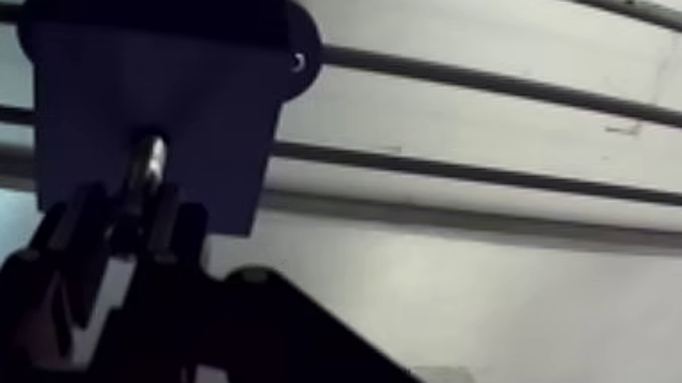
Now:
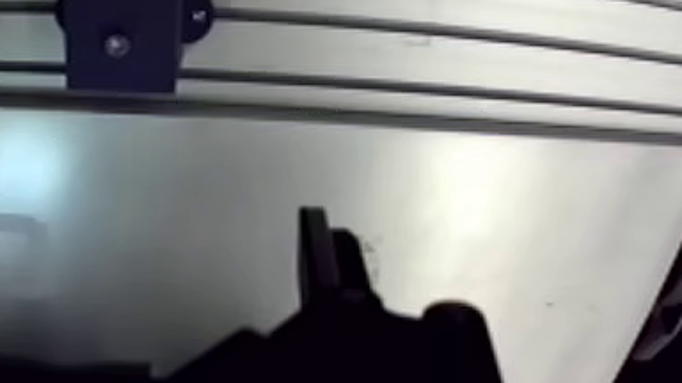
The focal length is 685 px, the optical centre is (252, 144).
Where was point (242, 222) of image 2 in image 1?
hidden
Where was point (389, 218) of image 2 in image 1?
[505, 347]
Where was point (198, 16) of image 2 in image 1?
[297, 64]
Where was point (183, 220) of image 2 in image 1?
hidden
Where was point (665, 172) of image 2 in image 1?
out of view
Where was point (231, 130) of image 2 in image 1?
[312, 237]
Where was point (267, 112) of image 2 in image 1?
[373, 213]
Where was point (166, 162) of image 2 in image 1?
hidden
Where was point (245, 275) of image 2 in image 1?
out of view
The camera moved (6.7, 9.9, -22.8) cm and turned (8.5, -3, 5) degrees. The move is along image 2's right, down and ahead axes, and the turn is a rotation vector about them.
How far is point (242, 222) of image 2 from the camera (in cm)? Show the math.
Same point in image 1: hidden, so can't triangulate
Depth by eye ≈ 58.0 cm
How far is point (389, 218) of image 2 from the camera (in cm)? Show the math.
Same point in image 1: (505, 347)
Lens distortion: too large to triangulate
Depth by eye ≈ 58.0 cm
